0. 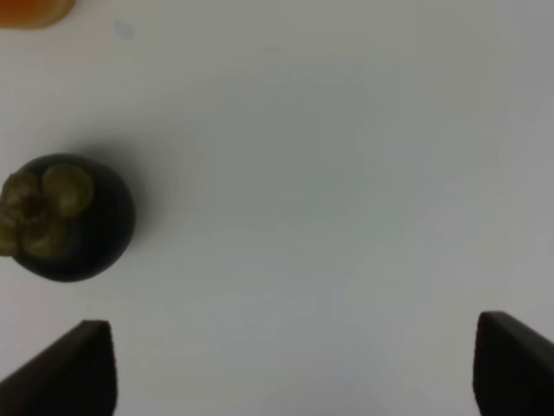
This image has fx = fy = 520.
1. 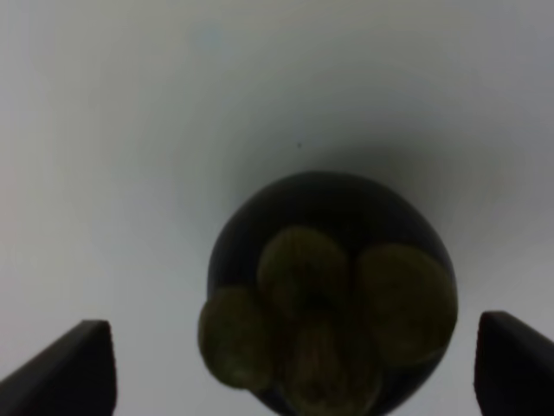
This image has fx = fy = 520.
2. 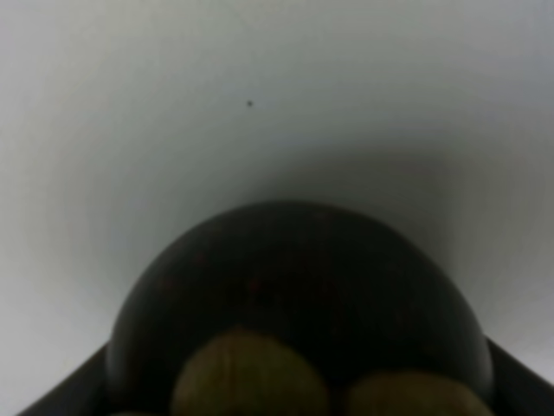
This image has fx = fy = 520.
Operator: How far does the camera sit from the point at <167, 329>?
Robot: 8.1 centimeters
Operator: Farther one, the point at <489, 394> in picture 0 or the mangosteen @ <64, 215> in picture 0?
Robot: The mangosteen @ <64, 215> in picture 0
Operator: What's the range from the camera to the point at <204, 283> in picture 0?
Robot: 30.0 centimeters
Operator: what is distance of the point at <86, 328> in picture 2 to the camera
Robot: 14.0 centimeters
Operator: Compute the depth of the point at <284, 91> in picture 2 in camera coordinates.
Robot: 10.4 centimeters
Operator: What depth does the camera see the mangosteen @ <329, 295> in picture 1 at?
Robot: 12.7 centimeters
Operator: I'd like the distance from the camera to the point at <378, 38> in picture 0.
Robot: 28.0 centimeters
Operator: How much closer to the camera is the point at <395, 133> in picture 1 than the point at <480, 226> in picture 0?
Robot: 13.1 centimeters
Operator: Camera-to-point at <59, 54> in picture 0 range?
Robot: 28.5 centimeters
